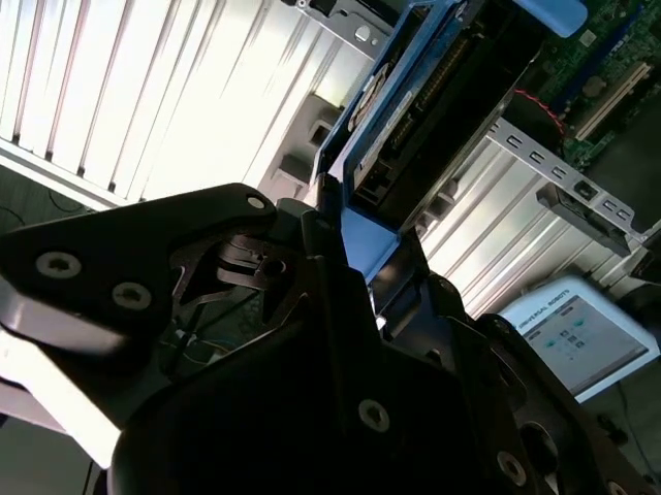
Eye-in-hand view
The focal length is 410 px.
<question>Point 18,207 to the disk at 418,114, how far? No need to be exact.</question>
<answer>179 centimeters</answer>
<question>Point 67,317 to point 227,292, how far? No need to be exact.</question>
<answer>5 centimeters</answer>
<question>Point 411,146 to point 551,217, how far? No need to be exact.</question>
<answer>46 centimeters</answer>
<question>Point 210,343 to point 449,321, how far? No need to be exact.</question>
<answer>181 centimeters</answer>
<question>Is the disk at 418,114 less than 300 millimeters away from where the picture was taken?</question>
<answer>Yes</answer>
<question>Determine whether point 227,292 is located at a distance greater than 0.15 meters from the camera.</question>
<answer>No</answer>
